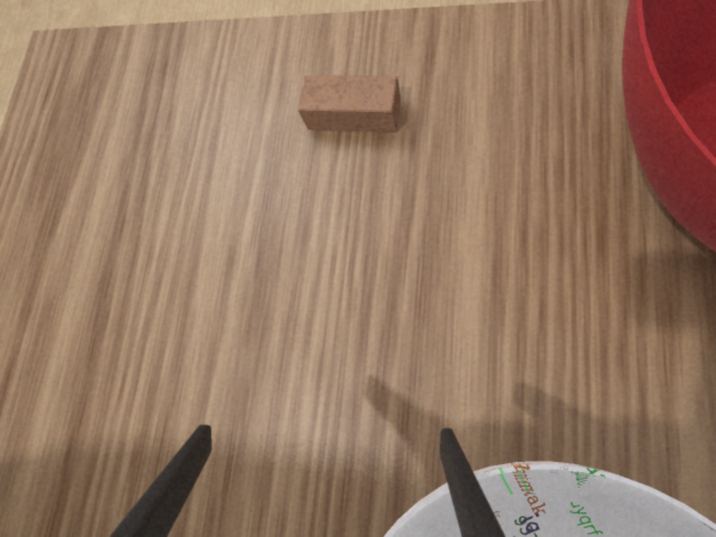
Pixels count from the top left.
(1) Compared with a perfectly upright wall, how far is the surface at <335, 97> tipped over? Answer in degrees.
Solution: 90°
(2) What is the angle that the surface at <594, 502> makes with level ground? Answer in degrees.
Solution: 56°
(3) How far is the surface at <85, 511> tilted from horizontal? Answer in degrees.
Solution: 0°
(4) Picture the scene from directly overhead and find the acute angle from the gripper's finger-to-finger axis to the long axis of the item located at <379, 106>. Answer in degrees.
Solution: 7°
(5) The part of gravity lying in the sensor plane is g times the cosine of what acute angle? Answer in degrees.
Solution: 71°
